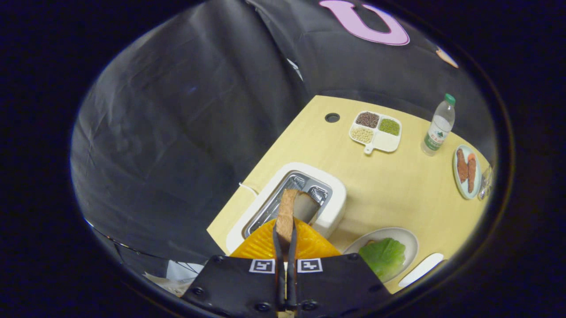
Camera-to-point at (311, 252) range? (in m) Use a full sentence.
From the viewpoint of this photo, the point at (311, 252) is 0.079 metres away.
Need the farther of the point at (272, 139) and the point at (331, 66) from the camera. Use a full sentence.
In this photo, of the point at (272, 139) and the point at (331, 66), the more distant one is the point at (272, 139).
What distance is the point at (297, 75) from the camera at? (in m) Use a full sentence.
Seen from the camera, the point at (297, 75) lies at a depth of 0.559 metres.
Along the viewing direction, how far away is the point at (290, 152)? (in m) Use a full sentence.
In this image, the depth of the point at (290, 152) is roughly 0.487 metres.
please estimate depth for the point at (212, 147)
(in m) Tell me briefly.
The point at (212, 147) sits 0.578 metres from the camera.
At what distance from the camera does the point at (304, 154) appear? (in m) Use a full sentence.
Seen from the camera, the point at (304, 154) lies at a depth of 0.458 metres.
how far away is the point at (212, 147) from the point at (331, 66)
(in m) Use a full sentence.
The straight-line distance between the point at (331, 66) and the point at (212, 147) is 0.658 metres.
